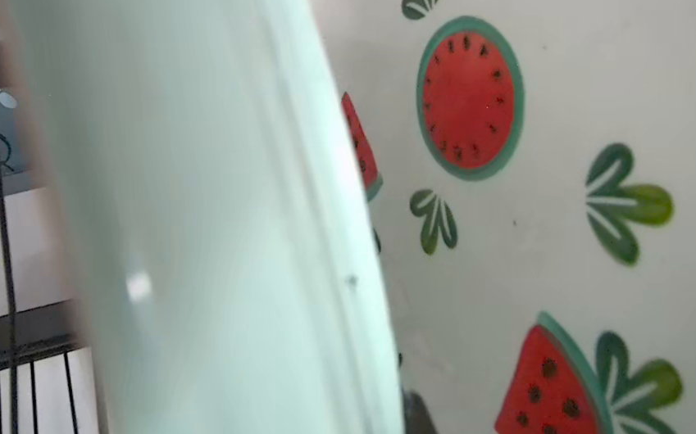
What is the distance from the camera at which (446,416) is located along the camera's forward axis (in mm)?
155

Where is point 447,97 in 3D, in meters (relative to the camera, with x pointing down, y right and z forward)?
(-0.032, 0.028, 0.152)

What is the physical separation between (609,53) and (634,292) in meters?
0.046

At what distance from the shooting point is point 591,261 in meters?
0.124

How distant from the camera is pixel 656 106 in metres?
0.107

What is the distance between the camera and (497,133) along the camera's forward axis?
140 mm

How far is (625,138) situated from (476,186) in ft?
0.140

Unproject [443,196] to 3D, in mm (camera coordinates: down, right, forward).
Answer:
(-6, 27, 158)

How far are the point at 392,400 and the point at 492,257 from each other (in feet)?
0.246

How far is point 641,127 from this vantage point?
11.0 cm

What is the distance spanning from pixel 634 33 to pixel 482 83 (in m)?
0.041

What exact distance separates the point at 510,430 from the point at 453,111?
75 millimetres

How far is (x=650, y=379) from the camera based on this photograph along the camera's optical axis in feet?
0.378

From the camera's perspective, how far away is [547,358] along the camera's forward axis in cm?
13.5

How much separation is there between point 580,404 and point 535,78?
0.224ft

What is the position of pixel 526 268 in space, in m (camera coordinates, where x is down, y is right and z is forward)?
(0.011, 0.044, 0.139)

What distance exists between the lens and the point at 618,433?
0.402 ft

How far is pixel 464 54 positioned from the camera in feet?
0.473
